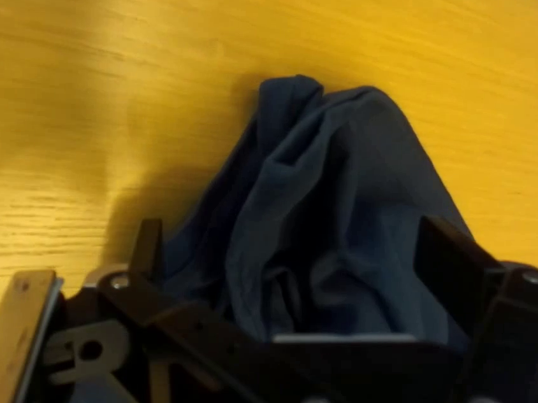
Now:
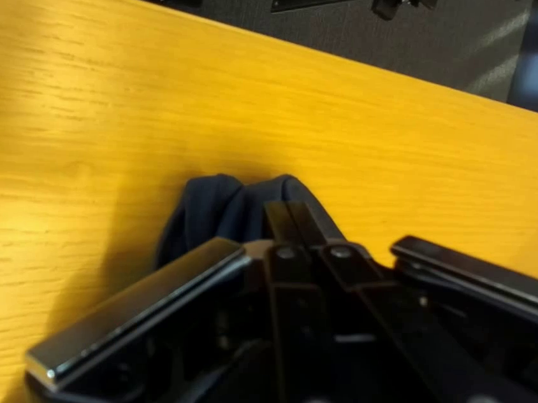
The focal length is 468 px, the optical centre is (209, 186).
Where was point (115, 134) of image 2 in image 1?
[252, 16]
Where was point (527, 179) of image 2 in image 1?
out of view
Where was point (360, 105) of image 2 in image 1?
[483, 20]
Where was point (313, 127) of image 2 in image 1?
[435, 37]
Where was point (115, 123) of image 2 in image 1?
[253, 5]
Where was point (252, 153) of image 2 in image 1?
[374, 57]
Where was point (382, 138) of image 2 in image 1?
[500, 60]
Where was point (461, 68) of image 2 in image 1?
hidden
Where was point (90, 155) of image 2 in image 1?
[228, 34]
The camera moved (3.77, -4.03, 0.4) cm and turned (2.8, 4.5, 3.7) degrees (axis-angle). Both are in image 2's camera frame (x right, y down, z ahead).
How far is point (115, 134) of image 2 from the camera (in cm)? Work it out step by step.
In image 1: (252, 16)
Lens distortion: small
With the camera's turn undone = (252, 16) rotated by (-2.8, -4.5, -3.7) degrees = (205, 41)
Parallax in y = 41 − 134 = -93 px
Pixels from centre = 41 − 186 = -145 px
Depth = (focal length × move down − pixels from centre × move ahead) / parallax = (468 × (-4.03) − (-145) × 0.4) / (-93) = (-1886.04 − (-58)) / (-93) = -1828.04 / (-93) = 19.7 cm
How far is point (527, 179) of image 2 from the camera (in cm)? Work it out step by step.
In image 1: out of view, so can't triangulate
Depth by eye ≈ 39.3 cm
